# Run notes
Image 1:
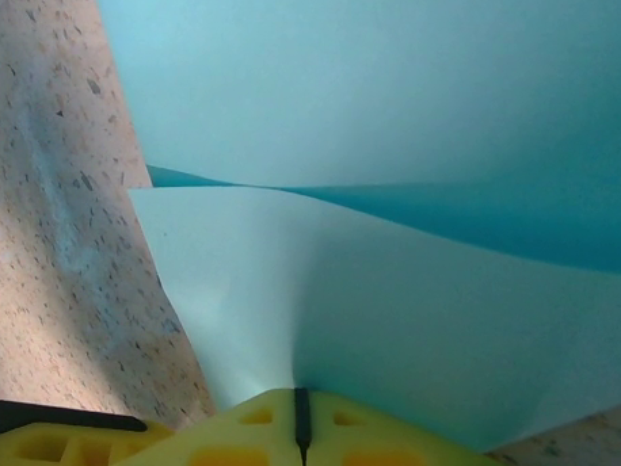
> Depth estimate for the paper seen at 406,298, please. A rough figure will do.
7 cm
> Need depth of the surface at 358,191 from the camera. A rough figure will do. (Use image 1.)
7 cm
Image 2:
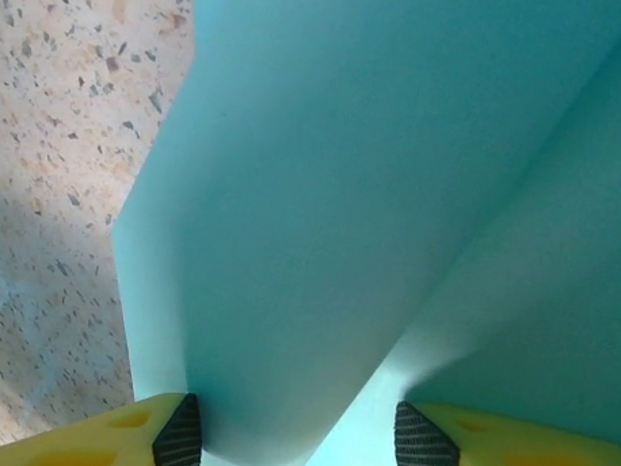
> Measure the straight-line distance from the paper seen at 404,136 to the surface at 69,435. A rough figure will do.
6 cm
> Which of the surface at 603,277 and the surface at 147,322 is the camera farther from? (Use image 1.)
the surface at 147,322
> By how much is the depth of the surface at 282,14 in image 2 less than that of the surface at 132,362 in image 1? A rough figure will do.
8 cm
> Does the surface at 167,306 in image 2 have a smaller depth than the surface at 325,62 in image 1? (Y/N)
N
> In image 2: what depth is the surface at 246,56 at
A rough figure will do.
7 cm
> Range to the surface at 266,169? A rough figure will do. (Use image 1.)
8 cm
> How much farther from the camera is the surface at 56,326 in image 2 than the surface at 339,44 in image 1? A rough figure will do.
10 cm
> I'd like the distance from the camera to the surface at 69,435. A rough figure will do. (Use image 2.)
7 cm
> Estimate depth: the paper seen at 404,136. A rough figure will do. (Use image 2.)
7 cm
